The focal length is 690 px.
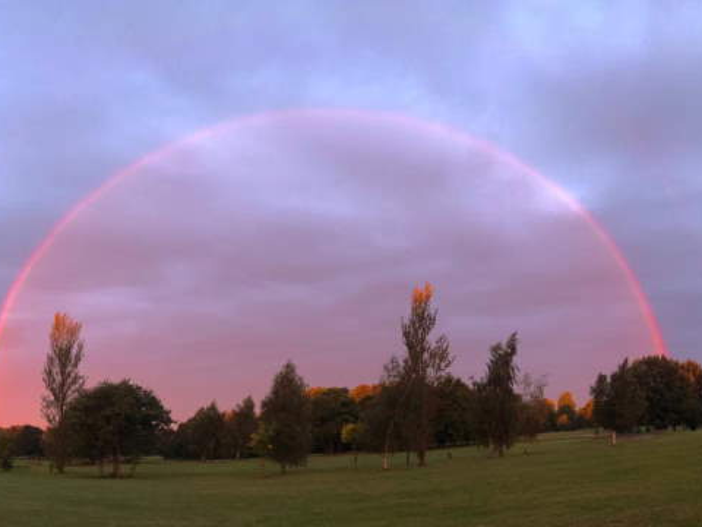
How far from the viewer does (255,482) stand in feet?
197

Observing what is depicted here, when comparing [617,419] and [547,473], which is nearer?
[547,473]

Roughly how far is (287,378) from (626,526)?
61.1m

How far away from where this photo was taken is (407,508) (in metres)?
31.5

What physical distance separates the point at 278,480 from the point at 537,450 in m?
32.4

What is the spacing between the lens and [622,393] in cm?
8070

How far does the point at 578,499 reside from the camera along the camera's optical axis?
1109 inches

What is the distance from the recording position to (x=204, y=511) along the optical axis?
34.4 metres

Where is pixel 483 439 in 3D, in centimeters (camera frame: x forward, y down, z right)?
(7770, 1958, 1460)

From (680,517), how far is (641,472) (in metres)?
16.6

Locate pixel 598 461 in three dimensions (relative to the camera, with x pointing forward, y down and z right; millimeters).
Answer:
(46689, 13102, 16296)

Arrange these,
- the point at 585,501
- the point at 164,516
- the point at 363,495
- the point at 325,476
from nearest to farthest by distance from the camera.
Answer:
1. the point at 585,501
2. the point at 164,516
3. the point at 363,495
4. the point at 325,476

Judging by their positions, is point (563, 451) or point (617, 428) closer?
point (563, 451)

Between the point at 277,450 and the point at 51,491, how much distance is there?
1176 inches

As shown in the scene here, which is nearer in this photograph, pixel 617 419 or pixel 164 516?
pixel 164 516

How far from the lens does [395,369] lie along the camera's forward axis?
7640 cm

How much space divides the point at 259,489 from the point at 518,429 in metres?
35.9

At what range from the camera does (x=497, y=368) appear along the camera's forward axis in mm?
76913

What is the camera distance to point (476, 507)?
29.6 metres

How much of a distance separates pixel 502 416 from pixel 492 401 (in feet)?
5.97

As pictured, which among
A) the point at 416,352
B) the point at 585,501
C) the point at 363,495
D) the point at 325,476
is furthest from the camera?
the point at 416,352

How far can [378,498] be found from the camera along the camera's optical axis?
123 ft

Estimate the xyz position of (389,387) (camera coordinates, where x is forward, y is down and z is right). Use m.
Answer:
(76.48, 13.64, 4.21)
